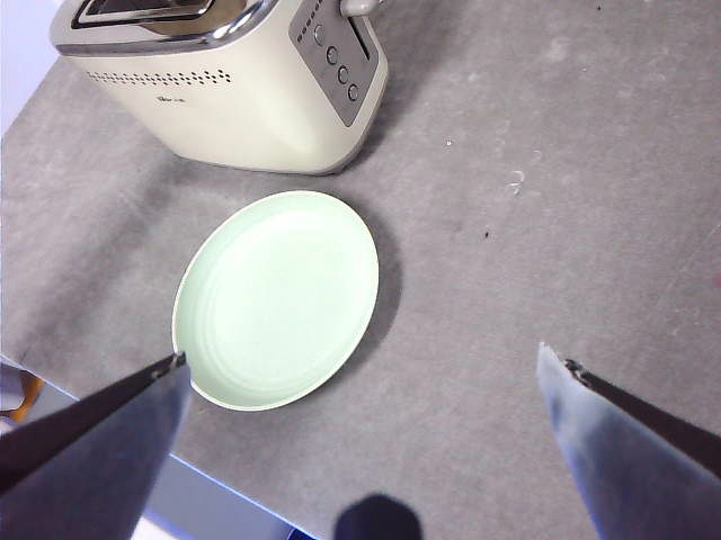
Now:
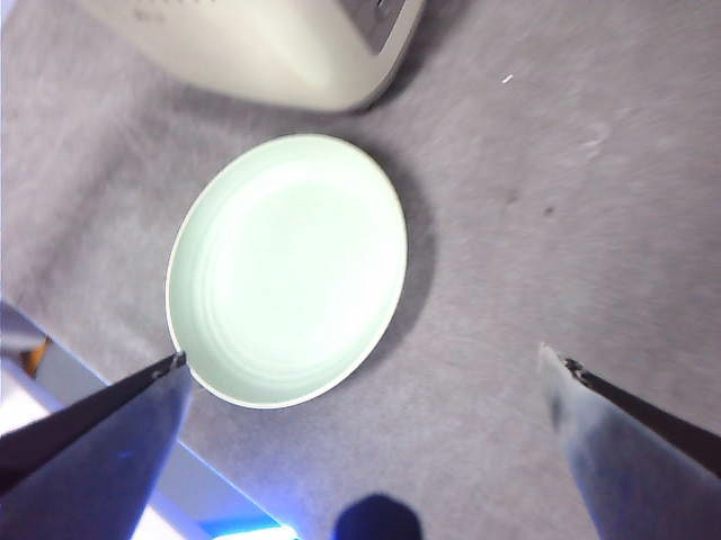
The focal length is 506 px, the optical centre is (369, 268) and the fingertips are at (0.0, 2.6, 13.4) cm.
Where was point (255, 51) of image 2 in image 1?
[256, 124]
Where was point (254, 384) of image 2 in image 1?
[249, 395]
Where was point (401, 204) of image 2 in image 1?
[372, 238]
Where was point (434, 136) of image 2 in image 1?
[395, 188]
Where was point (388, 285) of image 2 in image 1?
[364, 300]
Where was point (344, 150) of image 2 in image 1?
[325, 200]
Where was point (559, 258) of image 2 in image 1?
[496, 268]
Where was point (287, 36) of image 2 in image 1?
[283, 112]
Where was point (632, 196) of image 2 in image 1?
[545, 219]
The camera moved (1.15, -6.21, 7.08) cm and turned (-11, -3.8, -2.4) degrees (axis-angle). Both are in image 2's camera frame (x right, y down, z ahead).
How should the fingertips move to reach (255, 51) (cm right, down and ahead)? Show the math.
Same point in image 1: (256, 124)
Lens distortion: small
Corrected for the turn = (256, 124) rotated by (11, 3.8, 2.4) degrees = (292, 10)
Disparity in y = 10 − 51 = -41 px
Pixels from centre = 10 − 268 = -258 px
Depth = (focal length × move down − pixels from centre × move ahead) ÷ disparity = (506 × (-6.21) − (-258) × 7.08) ÷ (-41) = (-3142.26 − (-1826.64)) ÷ (-41) = -1315.62 ÷ (-41) = 32.1 cm
Right of the camera = (x − centre x) × depth ÷ focal length = (255 − 369) × 32.1 ÷ 506 = -7.2 cm
Down from the camera = (y − centre y) × depth ÷ focal length = (51 − 268) × 32.1 ÷ 506 = -13.8 cm
From the fingertips = (right, down, depth) − fingertips = (-7.2, -13.8, 32.1) − (0.0, 2.6, 13.4) = (-7.2, -16.4, 18.7) cm
Is that point where the fingertips would close? no
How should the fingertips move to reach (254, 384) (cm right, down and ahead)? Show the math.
Same point in image 1: (249, 395)
Lens distortion: small
Corrected for the turn = (249, 395) rotated by (11, 3.8, 2.4) degrees = (284, 290)
Disparity in y = 290 − 384 = -94 px
Pixels from centre = 290 − 268 = 22 px
Depth = (focal length × move down − pixels from centre × move ahead) ÷ disparity = (506 × (-6.21) − 22 × 7.08) ÷ (-94) = (-3142.26 − 155.76) ÷ (-94) = -3298.02 ÷ (-94) = 35.1 cm
Right of the camera = (x − centre x) × depth ÷ focal length = (254 − 369) × 35.1 ÷ 506 = -8.0 cm
Down from the camera = (y − centre y) × depth ÷ focal length = (384 − 268) × 35.1 ÷ 506 = 8.0 cm
From the fingertips = (right, down, depth) − fingertips = (-8.0, 8.0, 35.1) − (0.0, 2.6, 13.4) = (-8.0, 5.4, 21.7) cm
Is that point where the fingertips would close? no
